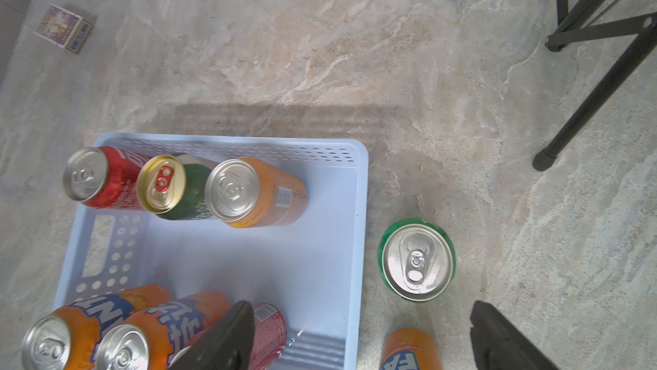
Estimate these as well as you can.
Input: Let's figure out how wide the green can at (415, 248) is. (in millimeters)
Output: 61 millimeters
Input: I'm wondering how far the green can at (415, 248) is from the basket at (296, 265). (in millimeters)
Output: 186 millimeters
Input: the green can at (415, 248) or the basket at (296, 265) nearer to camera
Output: the green can
